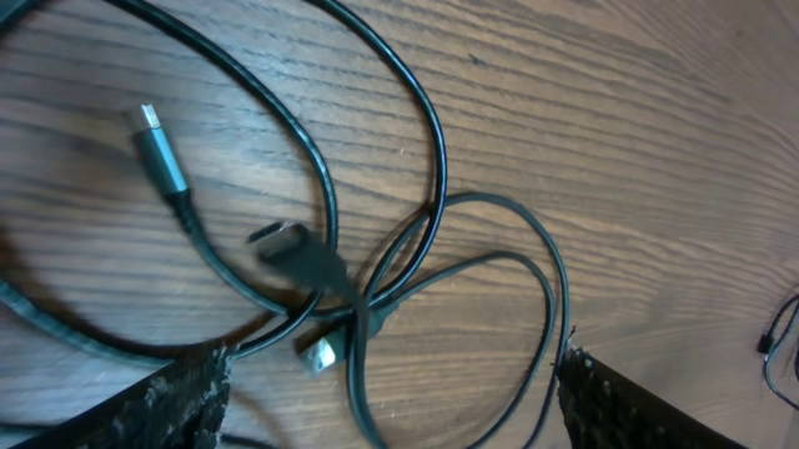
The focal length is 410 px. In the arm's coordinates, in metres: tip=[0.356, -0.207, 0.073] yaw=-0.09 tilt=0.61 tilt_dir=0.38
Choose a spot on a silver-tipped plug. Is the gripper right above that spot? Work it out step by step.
Silver-tipped plug: at (151, 142)
Where the gripper would land: (290, 274)
Error right in the picture ≈ -0.044 m
Error up in the picture ≈ 0.051 m
Picture right, in the arm's axes = (cos(yaw), sin(yaw)) = (cos(-0.09), sin(-0.09)) = (0.996, -0.090)
Picture up, in the arm's axes = (-sin(yaw), cos(yaw)) = (0.090, 0.996)
Move = error right · picture right + error up · picture up = -0.044 · (0.996, -0.090) + 0.051 · (0.090, 0.996) = (-0.039, 0.055) m
Target = tip + move = (0.356, -0.207) + (-0.039, 0.055) = (0.317, -0.152) m
Distance to move = √((-0.039)² + 0.055²) = 0.067 m
Lined up (within 0.02 m)? 0.067 ≥ 0.02, so no
